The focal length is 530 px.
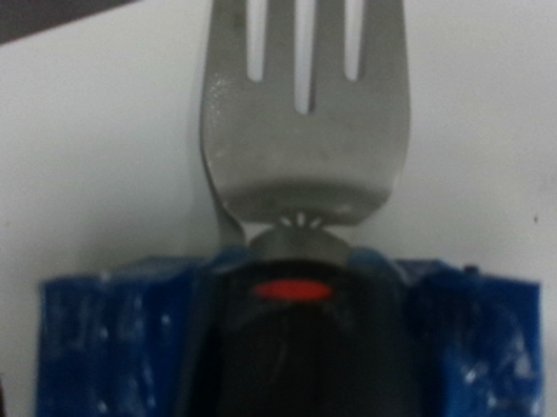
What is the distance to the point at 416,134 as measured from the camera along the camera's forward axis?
11.0 centimetres

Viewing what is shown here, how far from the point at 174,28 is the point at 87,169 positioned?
3.8cm

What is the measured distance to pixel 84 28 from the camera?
122 millimetres

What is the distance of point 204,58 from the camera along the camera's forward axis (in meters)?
0.118

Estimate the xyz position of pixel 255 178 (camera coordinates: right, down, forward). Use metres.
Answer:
(-0.006, -0.006, 0.101)

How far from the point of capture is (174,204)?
108 millimetres

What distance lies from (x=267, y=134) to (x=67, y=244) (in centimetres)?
4.5

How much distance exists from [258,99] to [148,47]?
3.3 cm

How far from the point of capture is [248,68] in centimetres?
10.7

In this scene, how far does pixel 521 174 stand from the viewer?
0.107 meters

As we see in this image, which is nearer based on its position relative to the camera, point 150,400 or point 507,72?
point 150,400

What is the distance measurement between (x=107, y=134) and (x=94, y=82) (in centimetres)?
1.3

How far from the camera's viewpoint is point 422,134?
110 millimetres

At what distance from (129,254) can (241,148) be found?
0.030m

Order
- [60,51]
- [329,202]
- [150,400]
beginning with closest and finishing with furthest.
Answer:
[150,400], [329,202], [60,51]

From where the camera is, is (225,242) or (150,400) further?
(225,242)

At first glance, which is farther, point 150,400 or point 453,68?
point 453,68

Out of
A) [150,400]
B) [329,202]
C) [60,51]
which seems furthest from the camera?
[60,51]

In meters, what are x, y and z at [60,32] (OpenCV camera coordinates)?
(-0.052, -0.040, 0.122)

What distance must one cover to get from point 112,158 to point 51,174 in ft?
0.042

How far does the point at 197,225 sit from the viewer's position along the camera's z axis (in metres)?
0.106

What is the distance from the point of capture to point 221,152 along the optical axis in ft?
0.337

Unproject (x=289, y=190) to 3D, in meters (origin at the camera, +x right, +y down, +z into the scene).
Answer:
(0.000, -0.003, 0.099)
